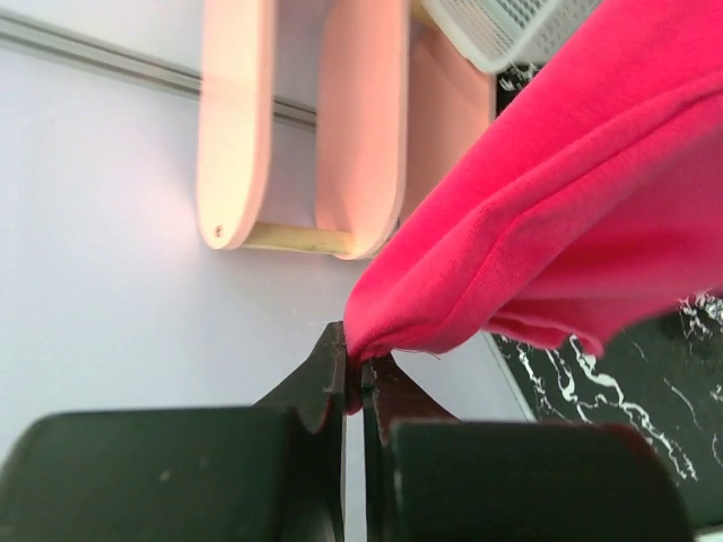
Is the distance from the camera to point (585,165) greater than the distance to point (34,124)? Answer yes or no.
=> no
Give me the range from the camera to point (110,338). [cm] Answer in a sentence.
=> Point (110,338) is at a depth of 39.0 cm.
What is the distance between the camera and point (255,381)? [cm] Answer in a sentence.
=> The distance from the camera to point (255,381) comes out to 43.8 cm.
